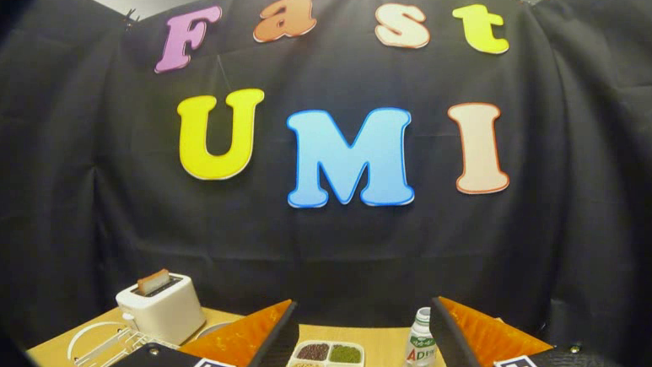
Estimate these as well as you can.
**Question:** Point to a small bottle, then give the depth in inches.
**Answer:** [419, 344], 14in

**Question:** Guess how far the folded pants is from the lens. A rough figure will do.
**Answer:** I can't see the folded pants here.

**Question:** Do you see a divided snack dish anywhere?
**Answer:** Yes.

